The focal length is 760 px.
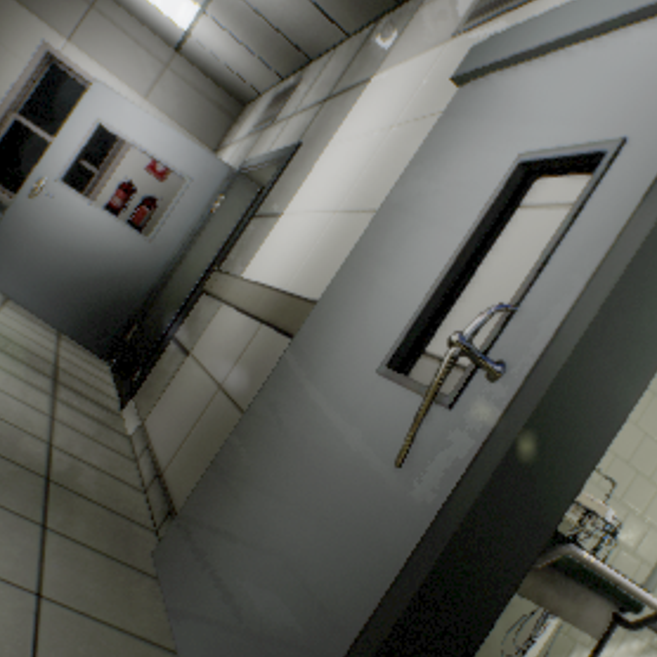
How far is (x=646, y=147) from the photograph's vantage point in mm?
1652

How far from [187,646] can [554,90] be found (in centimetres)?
191

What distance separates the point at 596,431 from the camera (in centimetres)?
161

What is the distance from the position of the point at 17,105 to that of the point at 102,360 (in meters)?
3.97

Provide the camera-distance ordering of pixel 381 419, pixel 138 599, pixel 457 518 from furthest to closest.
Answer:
1. pixel 138 599
2. pixel 381 419
3. pixel 457 518

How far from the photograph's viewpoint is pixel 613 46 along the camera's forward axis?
6.81ft

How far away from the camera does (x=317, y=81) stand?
20.8 feet

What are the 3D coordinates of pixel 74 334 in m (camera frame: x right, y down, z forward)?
(-2.18, 0.09, 6.75)

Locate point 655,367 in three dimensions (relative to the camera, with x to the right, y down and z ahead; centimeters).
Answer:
(73, 9, 164)

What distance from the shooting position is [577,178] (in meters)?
1.98

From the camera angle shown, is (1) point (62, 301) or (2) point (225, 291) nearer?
(2) point (225, 291)

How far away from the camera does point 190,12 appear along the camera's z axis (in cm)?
802

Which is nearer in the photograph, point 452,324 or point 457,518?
point 457,518

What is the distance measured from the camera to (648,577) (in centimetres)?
526

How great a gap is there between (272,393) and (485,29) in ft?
6.20

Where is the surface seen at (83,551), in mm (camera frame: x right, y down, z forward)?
(-792, 739, 2467)

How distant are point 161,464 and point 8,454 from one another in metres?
0.87

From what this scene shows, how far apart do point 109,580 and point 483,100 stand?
202 cm

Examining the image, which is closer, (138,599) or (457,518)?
(457,518)

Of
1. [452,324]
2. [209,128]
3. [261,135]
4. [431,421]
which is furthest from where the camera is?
[209,128]

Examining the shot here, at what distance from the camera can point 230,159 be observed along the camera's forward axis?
814 centimetres

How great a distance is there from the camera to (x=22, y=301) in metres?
6.81

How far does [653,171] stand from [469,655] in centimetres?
111
